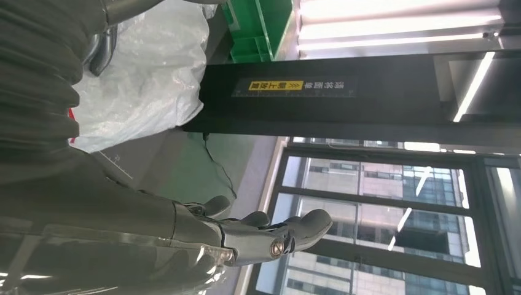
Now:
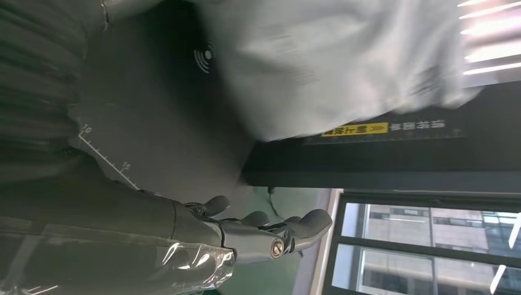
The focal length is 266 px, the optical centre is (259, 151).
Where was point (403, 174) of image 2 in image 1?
[306, 125]
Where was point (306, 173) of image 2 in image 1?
[232, 121]
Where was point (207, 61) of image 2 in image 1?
hidden
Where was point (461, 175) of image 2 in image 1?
[347, 126]
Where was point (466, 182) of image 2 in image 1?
[350, 132]
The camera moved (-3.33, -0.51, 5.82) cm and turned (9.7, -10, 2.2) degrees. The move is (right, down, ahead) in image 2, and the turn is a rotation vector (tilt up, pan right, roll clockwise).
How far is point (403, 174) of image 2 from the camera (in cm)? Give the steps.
In image 1: (306, 125)
Lens distortion: small
Without the rotation = (306, 125) rotated by (-9.7, 10, -2.2) degrees = (356, 167)
Disparity in x = 356 - 403 = -47 px
Pixels from centre = 356 - 259 = 97 px
Depth = (focal length × move right - pixels from centre × move ahead) / disparity = (266 × (-3.33) - 97 × 5.82) / (-47) = (-885.78 - 564.54) / (-47) = -1450.32 / (-47) = 30.9 cm
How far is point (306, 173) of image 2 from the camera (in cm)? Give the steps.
In image 1: (232, 121)
Lens distortion: small
Without the rotation = (232, 121) rotated by (-9.7, 10, -2.2) degrees = (278, 166)
Disparity in x = 278 - 306 = -28 px
Pixels from centre = 278 - 259 = 19 px
Depth = (focal length × move right - pixels from centre × move ahead) / disparity = (266 × (-3.33) - 19 × 5.82) / (-28) = (-885.78 - 110.58) / (-28) = -996.36 / (-28) = 35.6 cm
